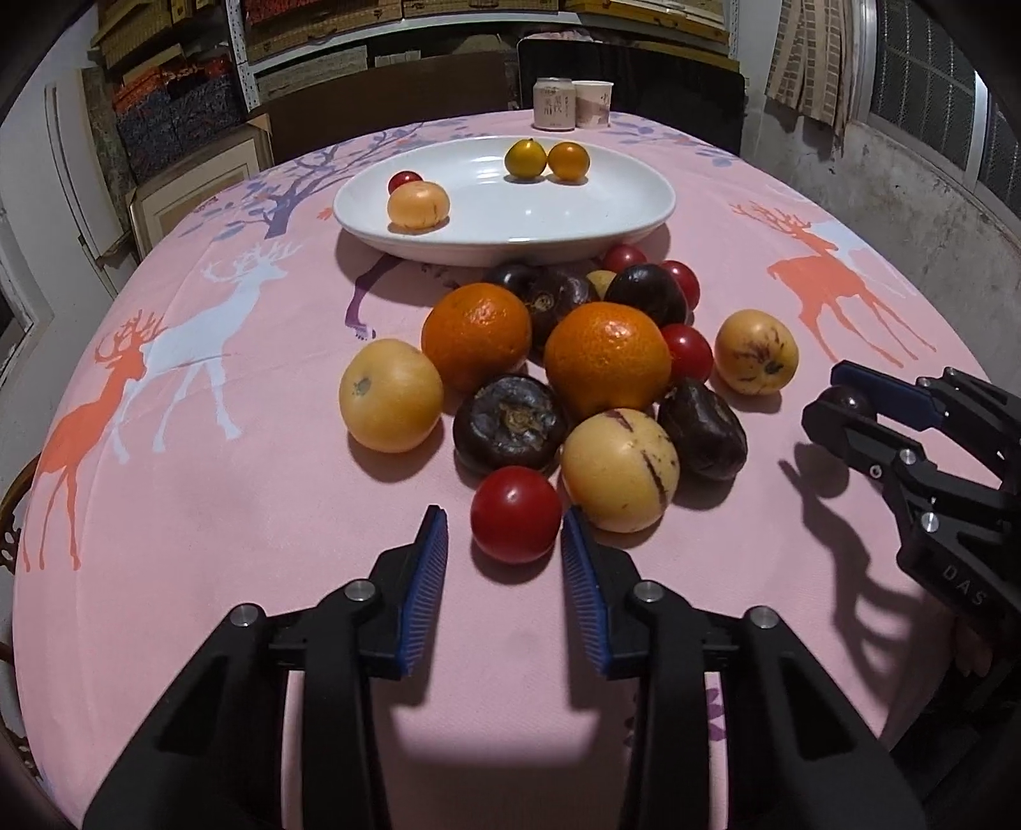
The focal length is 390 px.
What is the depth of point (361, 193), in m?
0.27
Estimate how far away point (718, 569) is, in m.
0.12
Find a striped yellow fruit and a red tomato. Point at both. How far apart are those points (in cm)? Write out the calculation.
Striped yellow fruit: pixel (620, 471), depth ≈ 10.9 cm
Red tomato: pixel (515, 523), depth ≈ 10.6 cm
Offset across the image ≈ 3.3 cm
Depth offset = 10.9 - 10.6 = 0.3 cm
Total distance = √(offset across the image² + depth offset²) = √(3.3² + 0.3²) = 3.3 cm
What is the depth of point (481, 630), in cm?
10.9
